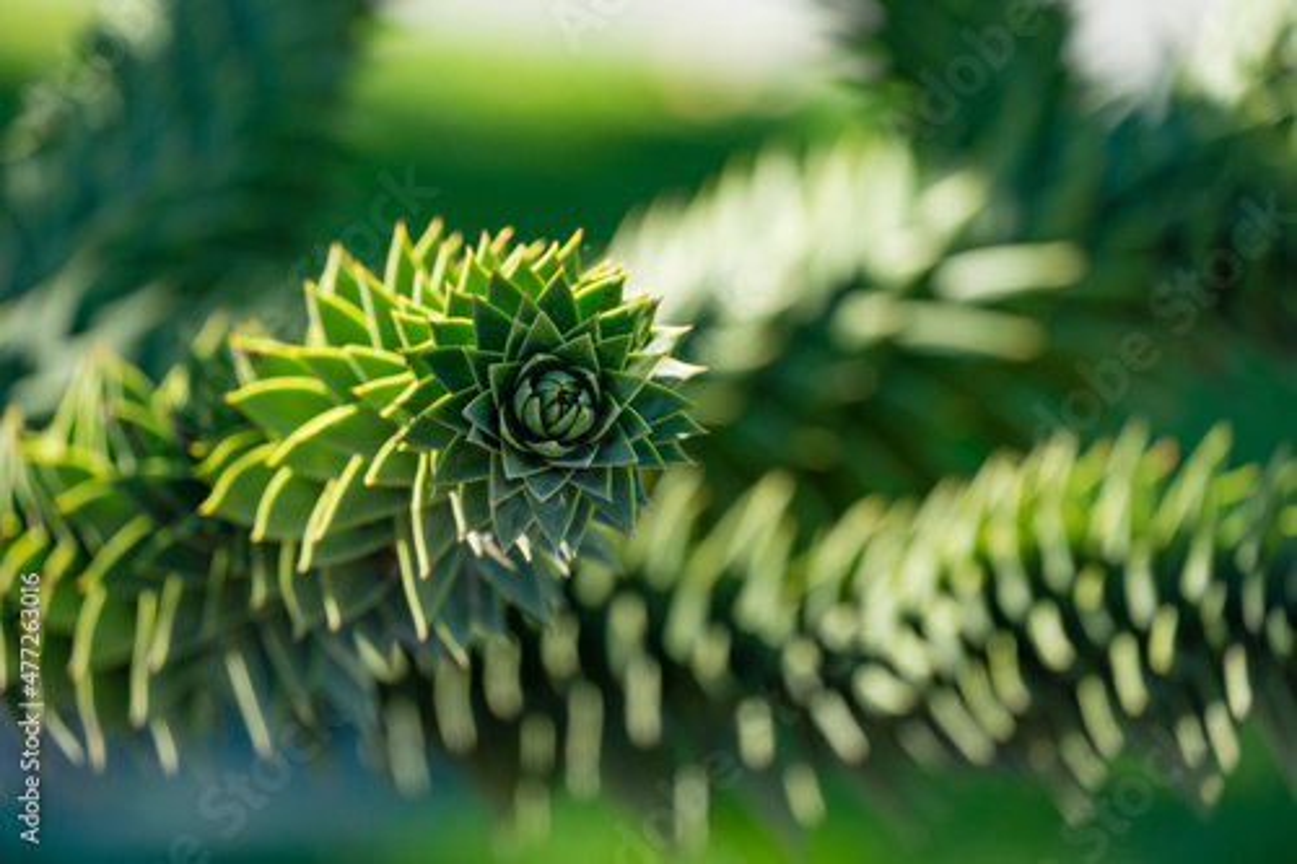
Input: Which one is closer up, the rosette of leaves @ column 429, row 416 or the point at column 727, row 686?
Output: rosette of leaves @ column 429, row 416
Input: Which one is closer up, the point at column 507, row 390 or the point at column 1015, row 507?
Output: point at column 507, row 390
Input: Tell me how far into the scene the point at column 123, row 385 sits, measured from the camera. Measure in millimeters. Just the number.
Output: 584
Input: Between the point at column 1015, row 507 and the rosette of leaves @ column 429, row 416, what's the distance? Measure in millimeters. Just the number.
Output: 231
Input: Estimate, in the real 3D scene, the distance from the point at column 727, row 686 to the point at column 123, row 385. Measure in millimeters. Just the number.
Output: 192
